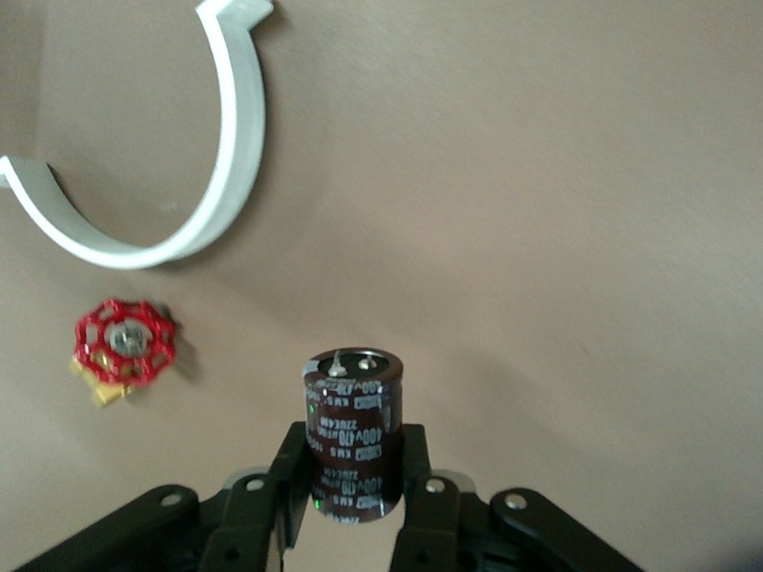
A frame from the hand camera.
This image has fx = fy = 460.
[request] Would a ruler show the electrolytic capacitor as wider than 0.013 m? (Y/N)
[reply] Y
[request] The electrolytic capacitor — how long is it? A rough figure will do.
[reply] 0.05 m or so.
